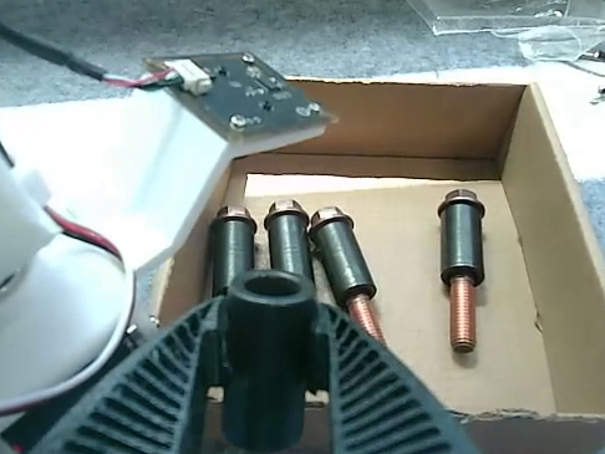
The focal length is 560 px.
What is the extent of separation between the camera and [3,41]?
1.189 feet

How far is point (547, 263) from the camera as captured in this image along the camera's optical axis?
0.232 m

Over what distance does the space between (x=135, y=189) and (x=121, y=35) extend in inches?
10.19

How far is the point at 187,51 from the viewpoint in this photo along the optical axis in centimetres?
35.8

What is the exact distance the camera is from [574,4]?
0.368m

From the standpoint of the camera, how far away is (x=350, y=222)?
24.9 cm

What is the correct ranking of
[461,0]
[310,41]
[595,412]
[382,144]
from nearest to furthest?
[595,412], [382,144], [310,41], [461,0]

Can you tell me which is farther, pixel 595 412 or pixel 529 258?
pixel 529 258

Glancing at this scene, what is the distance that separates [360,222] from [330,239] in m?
0.033

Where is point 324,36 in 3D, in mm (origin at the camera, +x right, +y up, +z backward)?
(14, 126, -369)

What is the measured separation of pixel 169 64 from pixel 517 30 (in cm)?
27.9

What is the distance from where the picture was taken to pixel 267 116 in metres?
0.142

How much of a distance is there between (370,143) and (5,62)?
23.7 cm

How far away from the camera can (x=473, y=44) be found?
1.198ft

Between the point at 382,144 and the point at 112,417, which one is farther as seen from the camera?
the point at 382,144

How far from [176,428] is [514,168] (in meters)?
0.225

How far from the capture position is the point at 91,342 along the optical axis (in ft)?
0.404

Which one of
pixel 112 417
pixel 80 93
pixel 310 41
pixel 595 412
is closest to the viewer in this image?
pixel 112 417

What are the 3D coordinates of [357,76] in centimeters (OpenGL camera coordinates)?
(3.4, 9.2, -34.2)

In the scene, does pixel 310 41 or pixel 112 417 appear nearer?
pixel 112 417

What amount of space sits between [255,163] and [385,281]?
0.311ft

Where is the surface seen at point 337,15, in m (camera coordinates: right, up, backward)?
(0.025, 0.147, -0.386)

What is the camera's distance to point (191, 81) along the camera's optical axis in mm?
139
